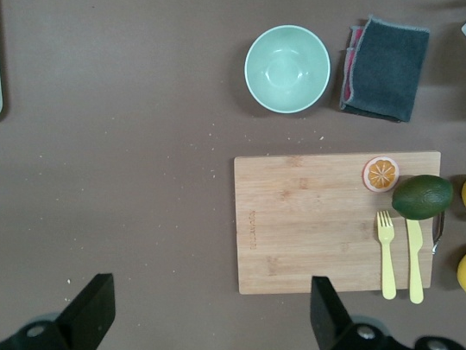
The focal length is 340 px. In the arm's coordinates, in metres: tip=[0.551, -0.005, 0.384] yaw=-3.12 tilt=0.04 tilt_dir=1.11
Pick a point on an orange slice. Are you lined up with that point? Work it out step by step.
Orange slice: at (380, 174)
Where the gripper would land: (233, 163)
Offset right in the picture ≈ 0.233 m
Offset up in the picture ≈ -0.018 m
Picture right, in the arm's axes = (cos(yaw), sin(yaw)) = (cos(-3.12), sin(-3.12)) = (-1.000, -0.022)
Picture up, in the arm's axes = (-sin(yaw), cos(yaw)) = (0.022, -1.000)
Move = offset right × picture right + offset up × picture up = 0.233 × (-1.000, -0.022) + (-0.018) × (0.022, -1.000) = (-0.233, 0.013) m
Target = tip + move = (0.551, -0.005) + (-0.233, 0.013) = (0.318, 0.008) m
Distance to move = √((-0.233)² + 0.013²) = 0.233 m
Lined up (within 0.02 m)? 0.233 ≥ 0.02, so no
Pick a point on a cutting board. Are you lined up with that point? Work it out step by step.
Cutting board: at (305, 207)
Where the gripper would land: (233, 163)
Offset right in the picture ≈ 0.117 m
Offset up in the picture ≈ -0.074 m
Picture right, in the arm's axes = (cos(yaw), sin(yaw)) = (cos(-3.12), sin(-3.12)) = (-1.000, -0.022)
Picture up, in the arm's axes = (-sin(yaw), cos(yaw)) = (0.022, -1.000)
Move = offset right × picture right + offset up × picture up = 0.117 × (-1.000, -0.022) + (-0.074) × (0.022, -1.000) = (-0.119, 0.071) m
Target = tip + move = (0.551, -0.005) + (-0.119, 0.071) = (0.432, 0.066) m
Distance to move = √((-0.119)² + 0.071²) = 0.139 m
Lined up (within 0.02 m)? 0.139 ≥ 0.02, so no
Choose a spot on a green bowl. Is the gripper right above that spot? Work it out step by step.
Green bowl: at (288, 59)
Where the gripper would land: (233, 163)
Offset right in the picture ≈ 0.085 m
Offset up in the picture ≈ 0.158 m
Picture right, in the arm's axes = (cos(yaw), sin(yaw)) = (cos(-3.12), sin(-3.12)) = (-1.000, -0.022)
Picture up, in the arm's axes = (-sin(yaw), cos(yaw)) = (0.022, -1.000)
Move = offset right × picture right + offset up × picture up = 0.085 × (-1.000, -0.022) + 0.158 × (0.022, -1.000) = (-0.082, -0.160) m
Target = tip + move = (0.551, -0.005) + (-0.082, -0.160) = (0.469, -0.165) m
Distance to move = √((-0.082)² + (-0.160)²) = 0.180 m
Lined up (within 0.02 m)? 0.180 ≥ 0.02, so no
